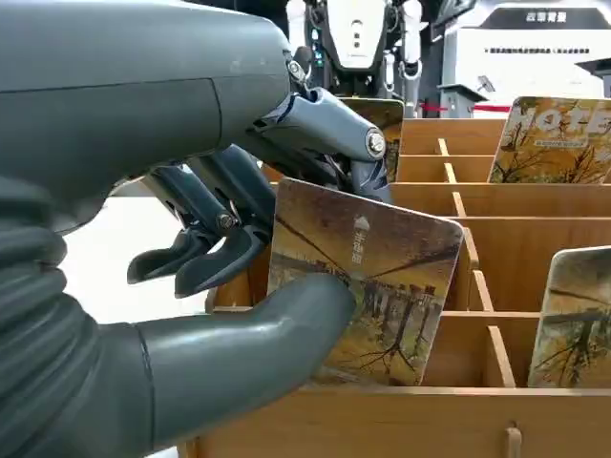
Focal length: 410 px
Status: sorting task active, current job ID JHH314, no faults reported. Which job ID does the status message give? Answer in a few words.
Job ID JHH314
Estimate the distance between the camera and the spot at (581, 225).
7 inches
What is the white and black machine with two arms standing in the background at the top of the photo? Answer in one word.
Robot
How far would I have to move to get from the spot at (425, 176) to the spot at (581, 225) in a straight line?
3 inches
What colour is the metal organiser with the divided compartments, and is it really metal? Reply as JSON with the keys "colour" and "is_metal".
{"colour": "brown", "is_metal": false}
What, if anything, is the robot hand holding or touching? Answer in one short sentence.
It is holding a notebook or card with an autumn tree scene on its cover.
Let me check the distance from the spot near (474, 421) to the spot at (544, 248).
4 inches
